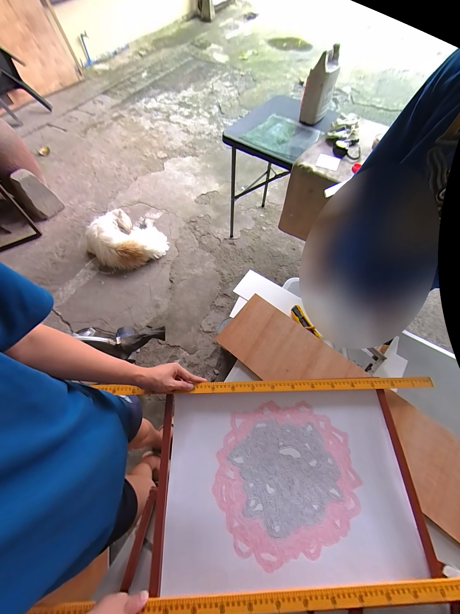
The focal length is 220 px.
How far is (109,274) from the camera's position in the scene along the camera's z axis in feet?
5.24

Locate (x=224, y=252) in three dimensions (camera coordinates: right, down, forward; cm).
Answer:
(-4.0, -42.7, 175.2)

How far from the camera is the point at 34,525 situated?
0.810ft

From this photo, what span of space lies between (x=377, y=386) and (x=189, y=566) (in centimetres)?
55.2

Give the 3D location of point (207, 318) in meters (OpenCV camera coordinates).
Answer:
(-0.146, 0.077, 1.455)

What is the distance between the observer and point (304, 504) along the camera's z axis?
48.1cm

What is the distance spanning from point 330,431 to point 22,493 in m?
0.56

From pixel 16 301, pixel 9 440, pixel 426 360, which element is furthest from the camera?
pixel 426 360

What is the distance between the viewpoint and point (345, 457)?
1.687 ft

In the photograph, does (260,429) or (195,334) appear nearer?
(260,429)

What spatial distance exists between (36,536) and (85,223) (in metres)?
2.06

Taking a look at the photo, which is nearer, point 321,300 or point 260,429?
point 260,429

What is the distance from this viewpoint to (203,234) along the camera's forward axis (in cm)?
181.0

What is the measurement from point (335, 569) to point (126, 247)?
5.558 feet

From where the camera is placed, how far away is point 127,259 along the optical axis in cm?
156.6

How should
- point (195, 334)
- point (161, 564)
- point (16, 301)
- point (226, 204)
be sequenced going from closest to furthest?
point (16, 301)
point (161, 564)
point (195, 334)
point (226, 204)

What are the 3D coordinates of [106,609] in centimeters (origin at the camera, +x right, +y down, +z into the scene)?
(-19.1, 46.7, 34.3)

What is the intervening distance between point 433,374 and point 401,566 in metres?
0.44

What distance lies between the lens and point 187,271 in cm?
161.5

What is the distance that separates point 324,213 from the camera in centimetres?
108.4

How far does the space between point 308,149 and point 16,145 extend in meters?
2.12

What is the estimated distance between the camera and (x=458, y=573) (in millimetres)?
426
